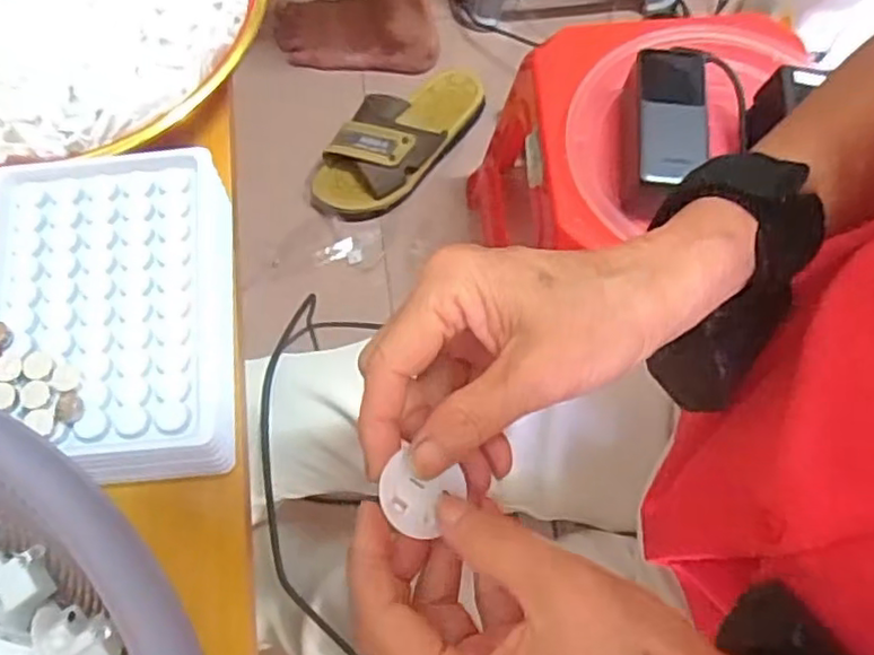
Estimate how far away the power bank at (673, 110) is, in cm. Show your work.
Opposite edges: (673, 51), (673, 186)
True size across the line of sight ≈ 11.1 cm
Apparent size = 186 − 51 = 135 px
Focal length ≈ 710 px
Distance from the camera = focal length × true size ÷ apparent size = 710 × 11.1 ÷ 135 = 58.4 cm
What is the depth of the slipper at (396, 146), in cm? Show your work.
Opposite edges: (457, 71), (324, 215)
True size across the line of sight ≈ 24.4 cm
Apparent size = √((457 − 324)² + (215 − 71)²) = 196 px
Distance from the camera = focal length × true size ÷ apparent size = 710 × 24.4 ÷ 196 = 88.4 cm
